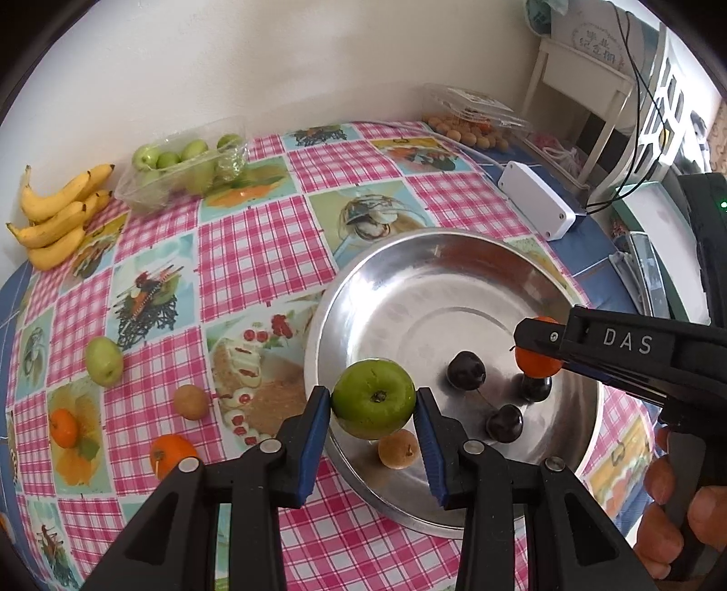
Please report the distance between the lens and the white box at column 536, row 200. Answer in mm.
In camera coordinates, the white box at column 536, row 200 has a depth of 281 millimetres.
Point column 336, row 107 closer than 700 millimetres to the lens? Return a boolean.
True
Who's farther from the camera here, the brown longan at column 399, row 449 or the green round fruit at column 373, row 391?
Of the brown longan at column 399, row 449 and the green round fruit at column 373, row 391, the more distant from the viewpoint is the brown longan.
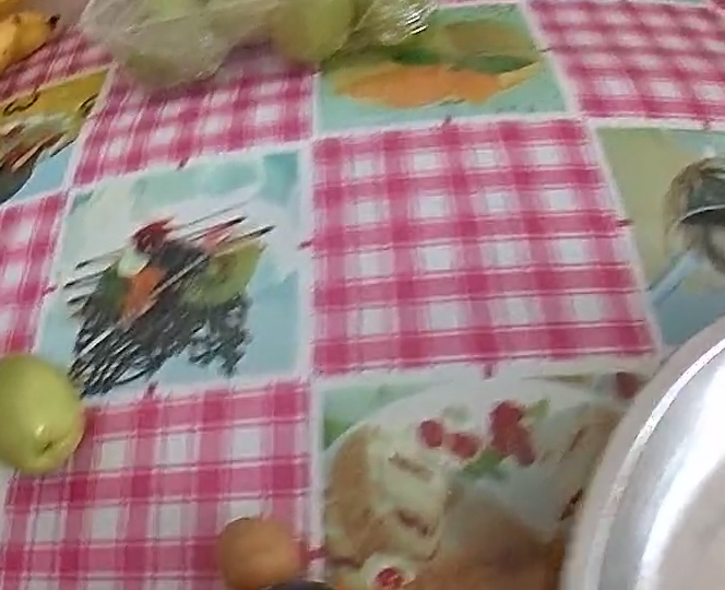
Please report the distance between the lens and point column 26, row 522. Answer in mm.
In camera coordinates, point column 26, row 522 has a depth of 216 millimetres.
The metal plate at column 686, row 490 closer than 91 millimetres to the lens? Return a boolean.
False
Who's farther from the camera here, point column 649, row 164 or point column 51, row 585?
Of point column 649, row 164 and point column 51, row 585, the more distant from the viewpoint is point column 649, row 164.
